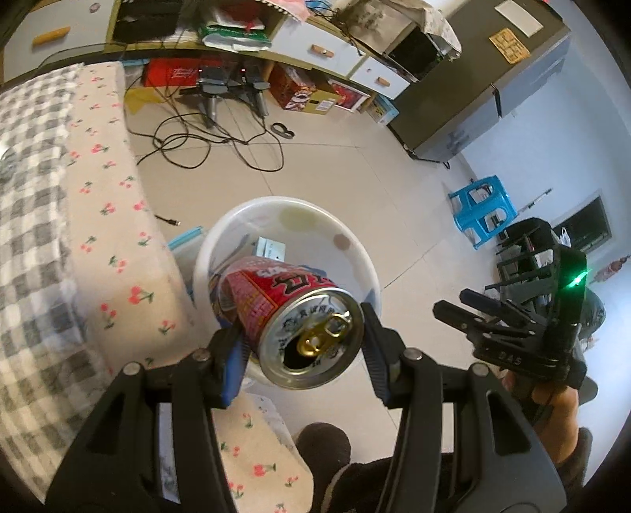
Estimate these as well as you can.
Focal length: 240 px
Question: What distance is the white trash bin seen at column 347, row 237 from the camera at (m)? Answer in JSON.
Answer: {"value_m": 0.269}

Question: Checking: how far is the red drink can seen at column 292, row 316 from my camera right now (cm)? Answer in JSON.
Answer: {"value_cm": 8.9}

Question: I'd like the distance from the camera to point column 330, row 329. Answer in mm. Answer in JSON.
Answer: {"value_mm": 97}

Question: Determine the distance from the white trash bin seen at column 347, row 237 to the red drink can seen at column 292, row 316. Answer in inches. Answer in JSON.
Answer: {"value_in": 7.5}

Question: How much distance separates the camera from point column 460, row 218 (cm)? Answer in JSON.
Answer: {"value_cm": 143.3}

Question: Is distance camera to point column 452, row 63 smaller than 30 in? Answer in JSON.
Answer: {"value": false}

